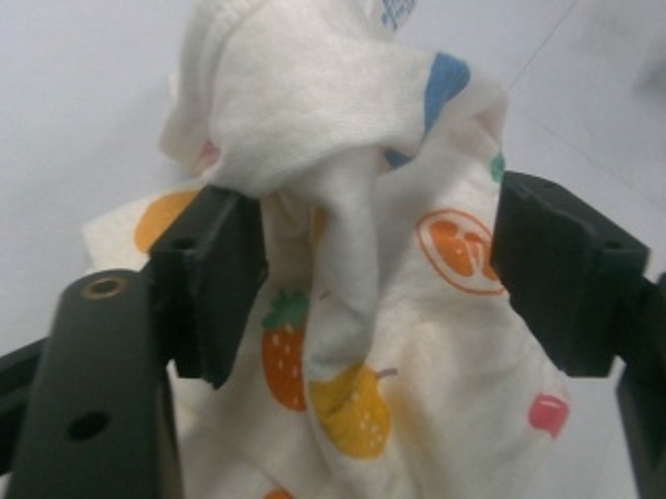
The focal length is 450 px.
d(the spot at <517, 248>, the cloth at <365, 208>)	3.8 cm.
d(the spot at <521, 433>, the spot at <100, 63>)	17.8 cm.
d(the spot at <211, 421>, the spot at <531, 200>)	9.2 cm.
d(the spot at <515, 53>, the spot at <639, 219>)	9.6 cm.
